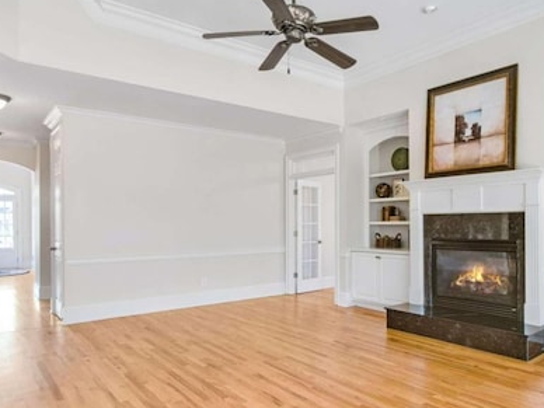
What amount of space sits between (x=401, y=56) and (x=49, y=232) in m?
6.70

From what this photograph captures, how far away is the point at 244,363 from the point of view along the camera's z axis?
390cm

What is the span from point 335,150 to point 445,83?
86.5 inches

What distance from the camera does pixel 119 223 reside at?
254 inches

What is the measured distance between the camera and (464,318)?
13.7 ft

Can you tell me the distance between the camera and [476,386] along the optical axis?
302 cm

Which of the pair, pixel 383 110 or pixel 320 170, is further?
pixel 320 170

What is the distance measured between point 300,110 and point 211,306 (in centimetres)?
335

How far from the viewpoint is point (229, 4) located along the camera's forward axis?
15.1 ft

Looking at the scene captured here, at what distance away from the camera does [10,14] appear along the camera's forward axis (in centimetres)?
444

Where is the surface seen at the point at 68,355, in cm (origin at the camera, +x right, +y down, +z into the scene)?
(-200, 153, 447)

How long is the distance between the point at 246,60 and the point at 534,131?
361 centimetres

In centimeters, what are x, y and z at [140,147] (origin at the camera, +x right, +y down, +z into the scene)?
(-187, -80, 667)

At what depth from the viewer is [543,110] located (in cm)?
404

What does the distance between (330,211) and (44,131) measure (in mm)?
5211

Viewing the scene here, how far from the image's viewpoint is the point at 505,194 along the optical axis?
4.22 m

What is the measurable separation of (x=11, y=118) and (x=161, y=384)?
5.16m

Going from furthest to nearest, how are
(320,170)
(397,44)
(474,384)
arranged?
(320,170), (397,44), (474,384)

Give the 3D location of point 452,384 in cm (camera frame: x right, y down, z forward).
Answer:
(143, 144, 308)

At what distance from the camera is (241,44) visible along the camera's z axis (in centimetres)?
551

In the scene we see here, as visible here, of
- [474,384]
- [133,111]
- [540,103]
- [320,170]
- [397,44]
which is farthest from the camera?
[320,170]

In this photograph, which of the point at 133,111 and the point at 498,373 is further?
the point at 133,111
